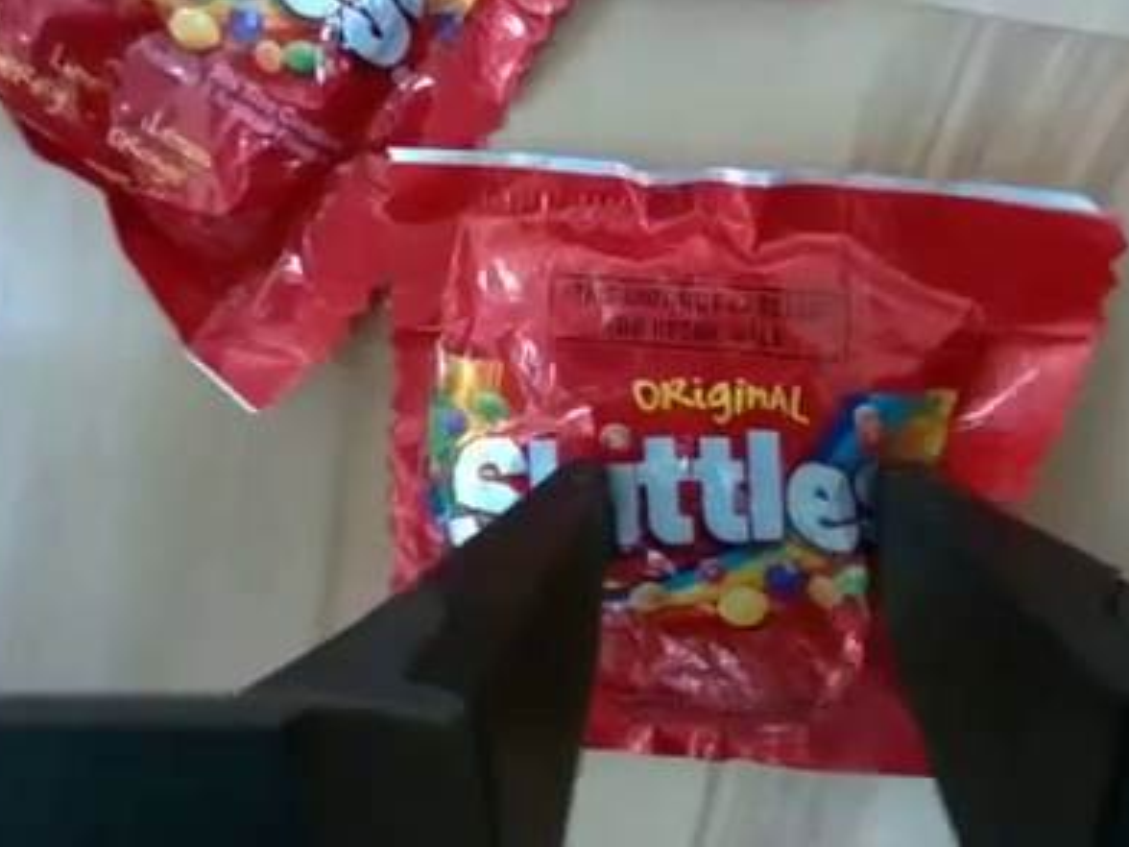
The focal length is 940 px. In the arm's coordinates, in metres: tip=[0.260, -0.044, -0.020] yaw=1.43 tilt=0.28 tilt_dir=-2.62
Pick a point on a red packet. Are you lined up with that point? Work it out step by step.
Red packet: pixel (721, 479)
Spot straight below the gripper: (742, 500)
Offset right in the picture ≈ 0.000 m
Offset up in the picture ≈ 0.007 m
Picture right, in the arm's axes = (cos(yaw), sin(yaw)) = (cos(1.43), sin(1.43)) = (0.140, 0.990)
Picture up, in the arm's axes = (-sin(yaw), cos(yaw)) = (-0.990, 0.140)
Move = offset right × picture right + offset up × picture up = 0.000 × (0.140, 0.990) + 0.007 × (-0.990, 0.140) = (-0.007, 0.001) m
New position = tip + move = (0.260, -0.044) + (-0.007, 0.001) = (0.253, -0.043) m
Length of the move = √((-0.007)² + 0.001²) = 0.007 m
Lined up (within 0.02 m)? 0.007 < 0.02, so yes
